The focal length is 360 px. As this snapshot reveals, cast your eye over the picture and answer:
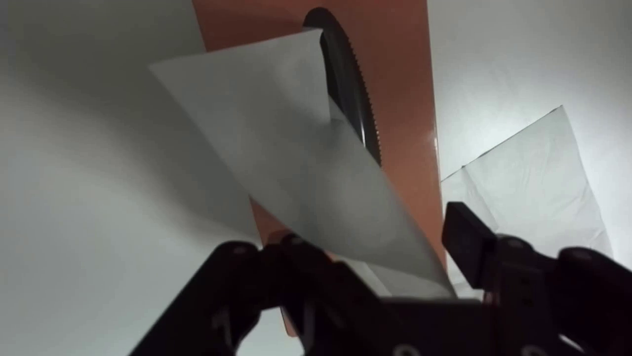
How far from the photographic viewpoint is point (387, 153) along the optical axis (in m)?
0.20

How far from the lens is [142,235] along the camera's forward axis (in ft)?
1.12

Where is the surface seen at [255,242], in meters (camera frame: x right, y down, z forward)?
(-0.062, 0.062, 0.359)

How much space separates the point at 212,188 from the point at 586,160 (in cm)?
37.8

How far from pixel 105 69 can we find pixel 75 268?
0.19 m

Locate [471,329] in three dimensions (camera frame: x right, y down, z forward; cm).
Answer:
(3.7, 3.6, 8.6)

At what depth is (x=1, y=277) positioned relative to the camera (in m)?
0.34

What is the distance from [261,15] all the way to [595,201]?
0.41m

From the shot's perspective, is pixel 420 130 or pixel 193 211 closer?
pixel 420 130

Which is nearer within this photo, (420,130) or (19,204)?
(420,130)

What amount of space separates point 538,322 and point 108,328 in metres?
0.41

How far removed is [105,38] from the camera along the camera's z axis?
0.28 meters

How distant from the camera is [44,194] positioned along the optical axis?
31.7cm

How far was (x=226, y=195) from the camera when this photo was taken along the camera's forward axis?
339mm

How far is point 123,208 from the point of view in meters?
0.33

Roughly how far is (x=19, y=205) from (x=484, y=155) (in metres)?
0.43

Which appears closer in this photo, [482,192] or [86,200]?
[86,200]

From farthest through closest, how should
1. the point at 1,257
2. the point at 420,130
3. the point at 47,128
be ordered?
1. the point at 1,257
2. the point at 47,128
3. the point at 420,130

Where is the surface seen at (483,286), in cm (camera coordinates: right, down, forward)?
(6.0, 3.9, 13.2)

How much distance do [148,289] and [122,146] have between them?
14.6 centimetres

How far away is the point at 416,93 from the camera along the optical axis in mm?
195

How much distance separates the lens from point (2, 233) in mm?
323

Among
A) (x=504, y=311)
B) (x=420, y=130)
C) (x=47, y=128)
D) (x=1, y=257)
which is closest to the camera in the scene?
(x=504, y=311)
